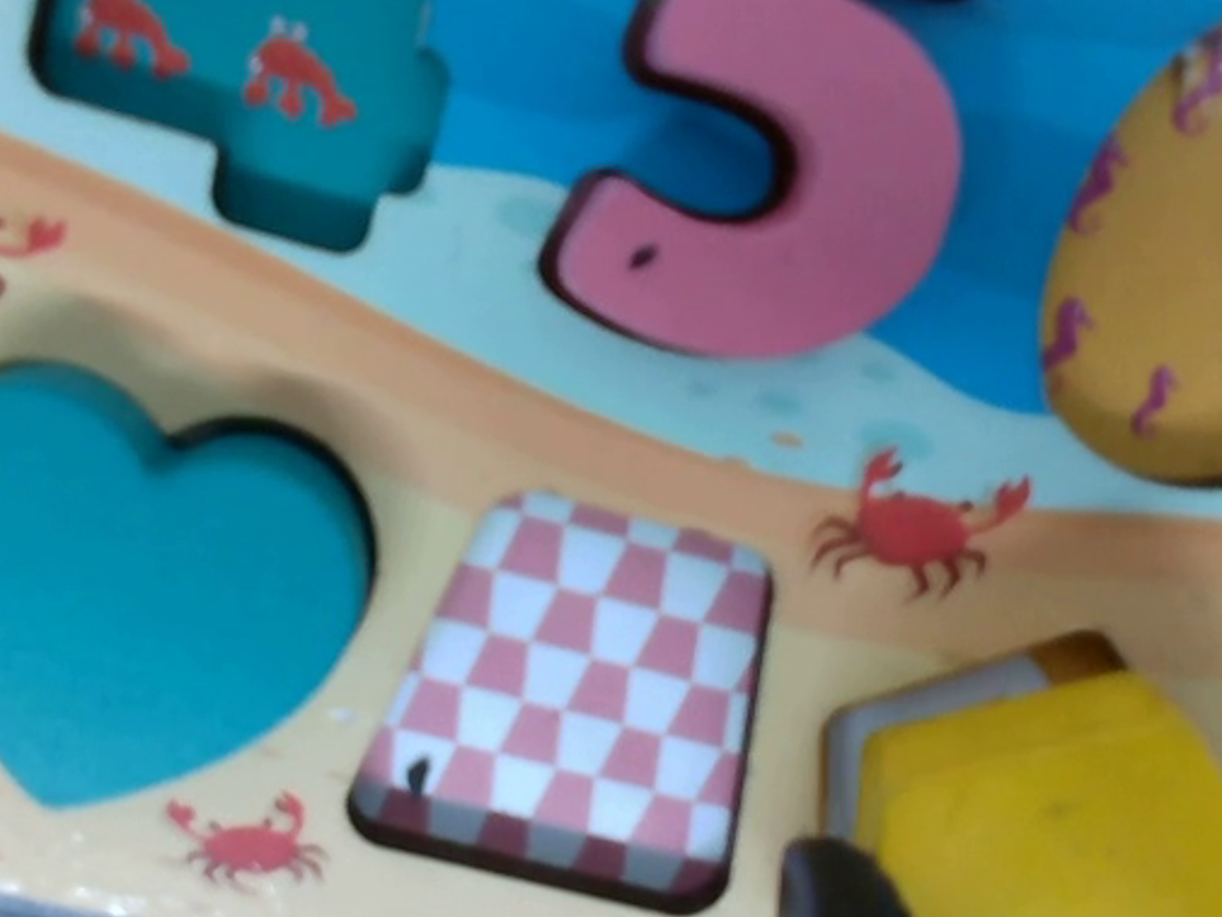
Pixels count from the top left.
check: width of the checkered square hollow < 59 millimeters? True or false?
true

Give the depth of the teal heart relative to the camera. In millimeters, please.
About 89 millimeters.

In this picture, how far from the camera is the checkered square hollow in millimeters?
Its depth is about 102 millimeters.

